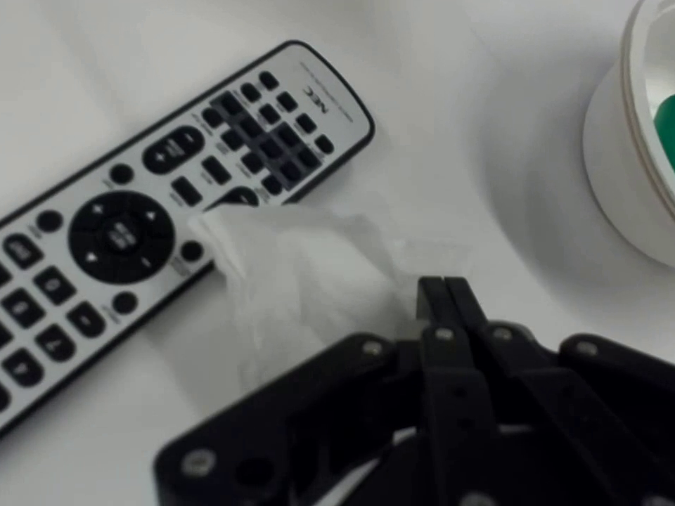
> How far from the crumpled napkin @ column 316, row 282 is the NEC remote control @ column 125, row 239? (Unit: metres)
0.061 m
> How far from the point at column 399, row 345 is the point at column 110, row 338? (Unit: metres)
0.086 m
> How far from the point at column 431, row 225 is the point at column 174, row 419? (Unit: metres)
0.126 m
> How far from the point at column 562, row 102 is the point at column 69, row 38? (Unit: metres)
0.226 m
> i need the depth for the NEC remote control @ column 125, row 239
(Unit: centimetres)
15.9 cm
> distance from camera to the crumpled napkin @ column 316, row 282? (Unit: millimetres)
173 mm
